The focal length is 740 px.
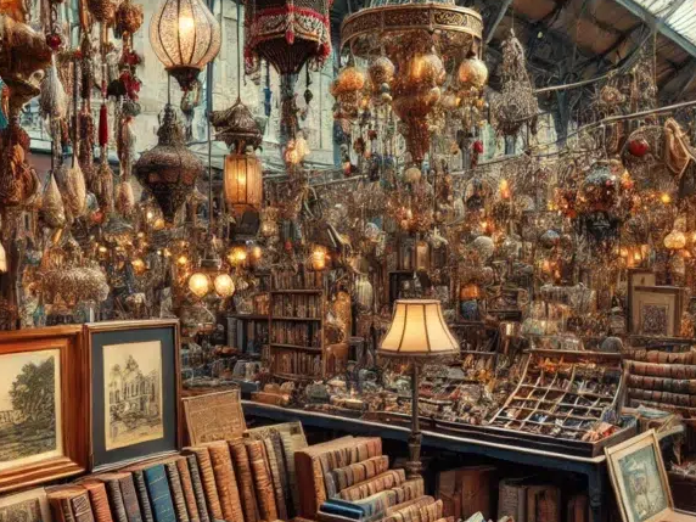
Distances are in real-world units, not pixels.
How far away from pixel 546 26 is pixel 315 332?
32.3 ft

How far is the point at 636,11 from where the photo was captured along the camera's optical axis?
49.0 feet

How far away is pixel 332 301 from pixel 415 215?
5.21ft

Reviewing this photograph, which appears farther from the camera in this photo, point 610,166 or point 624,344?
point 624,344

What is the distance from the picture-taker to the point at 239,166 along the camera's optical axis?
4793 mm

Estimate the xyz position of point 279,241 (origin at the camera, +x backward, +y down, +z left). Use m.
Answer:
(-9.22, -0.24, 0.85)

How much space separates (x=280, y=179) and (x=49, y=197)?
6.19 m

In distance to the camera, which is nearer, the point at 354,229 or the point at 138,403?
the point at 138,403

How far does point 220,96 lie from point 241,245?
468 centimetres

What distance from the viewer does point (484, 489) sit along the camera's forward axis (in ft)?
15.3

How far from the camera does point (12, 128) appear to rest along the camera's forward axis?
2380mm

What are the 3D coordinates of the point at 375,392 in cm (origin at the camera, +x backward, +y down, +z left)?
(-581, 104, -22)

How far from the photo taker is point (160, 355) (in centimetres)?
294

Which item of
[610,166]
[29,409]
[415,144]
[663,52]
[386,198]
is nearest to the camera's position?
[29,409]

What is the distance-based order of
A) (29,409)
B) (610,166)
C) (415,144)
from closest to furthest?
(29,409) < (415,144) < (610,166)

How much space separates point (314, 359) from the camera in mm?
8174

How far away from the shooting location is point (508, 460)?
14.9 ft

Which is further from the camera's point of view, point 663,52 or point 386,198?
point 663,52

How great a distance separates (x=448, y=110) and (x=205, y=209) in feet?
18.1

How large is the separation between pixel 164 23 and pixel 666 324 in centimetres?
579

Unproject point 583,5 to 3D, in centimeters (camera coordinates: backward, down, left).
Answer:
(-1424, -494, -457)

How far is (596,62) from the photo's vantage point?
55.8ft

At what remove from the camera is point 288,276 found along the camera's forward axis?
8.94 metres
